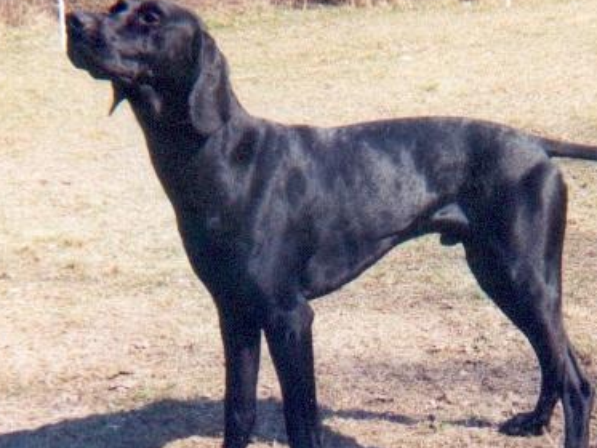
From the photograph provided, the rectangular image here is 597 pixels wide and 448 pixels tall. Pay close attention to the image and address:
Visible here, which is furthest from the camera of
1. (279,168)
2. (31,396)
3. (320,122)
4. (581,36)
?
(581,36)

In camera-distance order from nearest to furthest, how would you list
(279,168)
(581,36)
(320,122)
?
1. (279,168)
2. (320,122)
3. (581,36)

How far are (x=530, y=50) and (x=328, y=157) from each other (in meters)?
12.6

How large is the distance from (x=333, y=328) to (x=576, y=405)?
1.86 m

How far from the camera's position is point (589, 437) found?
3.88 m

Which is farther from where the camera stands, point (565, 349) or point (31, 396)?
point (31, 396)

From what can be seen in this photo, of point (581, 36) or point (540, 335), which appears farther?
point (581, 36)

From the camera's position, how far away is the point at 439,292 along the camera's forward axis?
5.72 metres

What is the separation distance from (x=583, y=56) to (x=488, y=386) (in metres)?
11.2

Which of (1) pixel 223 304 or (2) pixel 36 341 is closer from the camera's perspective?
(1) pixel 223 304

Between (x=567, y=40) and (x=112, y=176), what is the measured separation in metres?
9.98

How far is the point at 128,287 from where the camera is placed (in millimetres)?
6055

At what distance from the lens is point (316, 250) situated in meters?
3.41

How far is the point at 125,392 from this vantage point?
182 inches

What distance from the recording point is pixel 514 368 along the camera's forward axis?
465 centimetres

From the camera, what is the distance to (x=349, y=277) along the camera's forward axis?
3532 mm

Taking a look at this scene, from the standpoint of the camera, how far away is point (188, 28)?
3.17 meters

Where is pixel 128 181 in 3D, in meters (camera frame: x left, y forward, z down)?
(1.45, 8.71, -0.36)

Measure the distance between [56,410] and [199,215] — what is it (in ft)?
5.32

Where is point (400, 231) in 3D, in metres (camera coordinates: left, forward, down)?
(-0.36, 3.53, 0.03)

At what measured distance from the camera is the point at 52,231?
7.33 m

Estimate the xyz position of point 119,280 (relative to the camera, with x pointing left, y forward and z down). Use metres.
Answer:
(1.09, 6.19, 0.35)

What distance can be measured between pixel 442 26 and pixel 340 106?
7393mm
